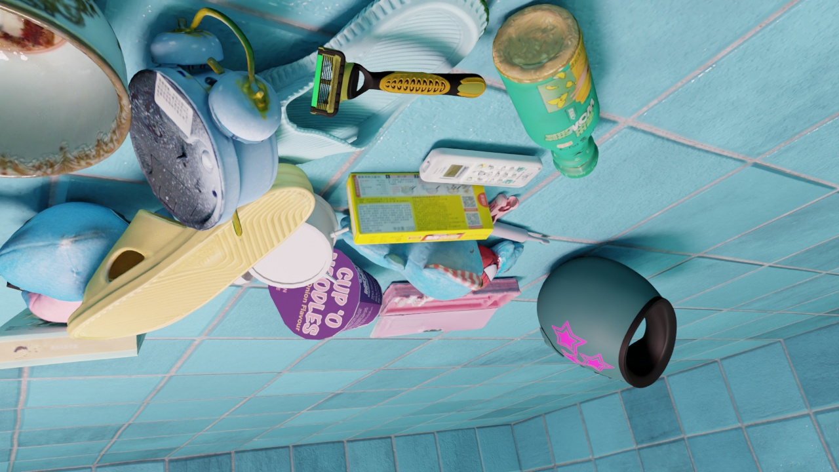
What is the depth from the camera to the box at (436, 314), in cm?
105.4
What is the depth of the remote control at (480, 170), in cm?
64.5
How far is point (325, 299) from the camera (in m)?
0.770
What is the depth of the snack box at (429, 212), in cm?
65.1
